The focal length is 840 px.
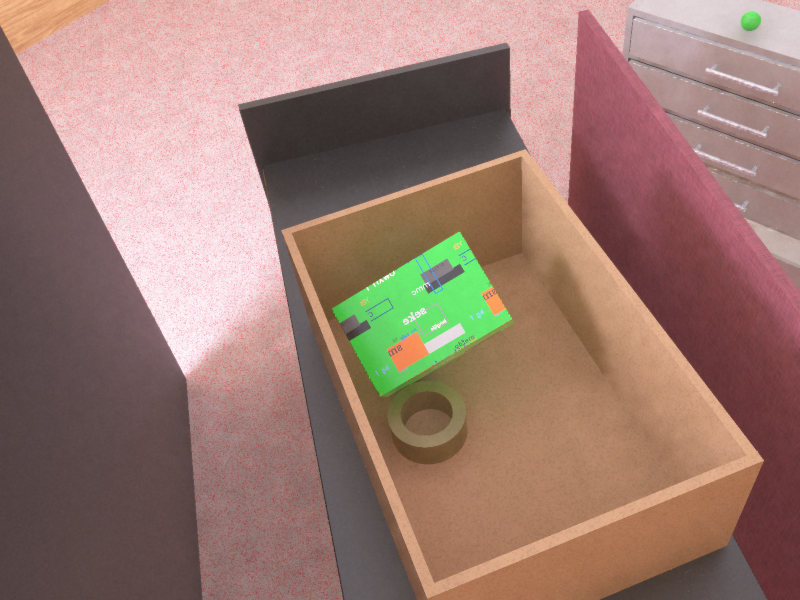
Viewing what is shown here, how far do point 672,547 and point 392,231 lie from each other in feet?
2.001

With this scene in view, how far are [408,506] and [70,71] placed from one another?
264.9 centimetres

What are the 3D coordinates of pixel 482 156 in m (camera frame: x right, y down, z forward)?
(0.162, -0.282, 1.644)

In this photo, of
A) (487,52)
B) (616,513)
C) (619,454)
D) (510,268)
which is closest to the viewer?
(616,513)

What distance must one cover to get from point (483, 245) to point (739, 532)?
683mm

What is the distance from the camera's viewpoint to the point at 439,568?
110.9cm

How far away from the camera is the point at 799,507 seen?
123.5 centimetres

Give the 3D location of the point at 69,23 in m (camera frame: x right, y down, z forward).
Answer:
(-1.353, -1.132, 3.427)

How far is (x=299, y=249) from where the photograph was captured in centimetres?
127.2

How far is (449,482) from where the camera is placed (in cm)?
118.9

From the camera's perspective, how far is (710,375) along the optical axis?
1434mm

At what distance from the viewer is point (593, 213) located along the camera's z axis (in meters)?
1.839

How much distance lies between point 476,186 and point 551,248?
15.2 centimetres

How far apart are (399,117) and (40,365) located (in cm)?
84.7

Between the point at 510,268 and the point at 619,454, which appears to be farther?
the point at 510,268

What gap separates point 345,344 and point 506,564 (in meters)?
0.571

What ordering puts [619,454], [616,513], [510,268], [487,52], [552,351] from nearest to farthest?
1. [616,513]
2. [619,454]
3. [552,351]
4. [510,268]
5. [487,52]

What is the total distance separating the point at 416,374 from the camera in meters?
1.180

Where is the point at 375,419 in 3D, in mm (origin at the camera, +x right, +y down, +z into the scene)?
(-37, 182, 1271)

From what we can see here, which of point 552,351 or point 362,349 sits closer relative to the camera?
point 362,349

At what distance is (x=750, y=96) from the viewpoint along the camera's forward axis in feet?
6.296

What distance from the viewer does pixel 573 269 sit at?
124.8cm
